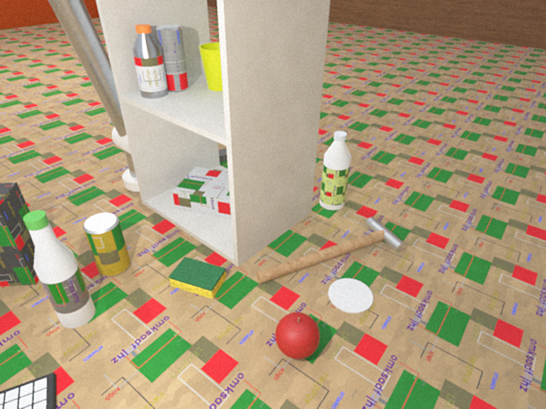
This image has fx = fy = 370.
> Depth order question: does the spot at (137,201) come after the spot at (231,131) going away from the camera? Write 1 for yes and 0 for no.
1
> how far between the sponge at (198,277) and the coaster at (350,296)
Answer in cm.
30.5 centimeters
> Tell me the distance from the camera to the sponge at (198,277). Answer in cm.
74.0 centimeters
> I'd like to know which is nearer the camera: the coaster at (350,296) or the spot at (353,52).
The coaster at (350,296)
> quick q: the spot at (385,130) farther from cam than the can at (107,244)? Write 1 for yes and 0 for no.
1
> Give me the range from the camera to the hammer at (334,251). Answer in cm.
81.6 centimeters
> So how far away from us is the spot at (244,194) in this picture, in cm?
72.2 centimeters
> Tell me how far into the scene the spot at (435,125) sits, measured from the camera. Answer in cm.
146.3 centimeters
